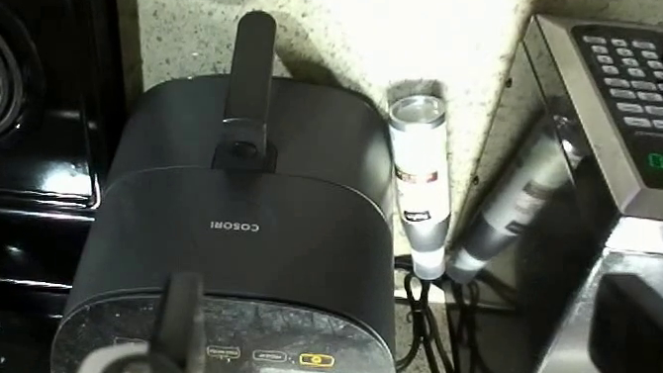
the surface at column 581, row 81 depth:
21.2 inches
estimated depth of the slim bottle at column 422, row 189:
28.0 inches
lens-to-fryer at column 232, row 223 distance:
20.3 inches
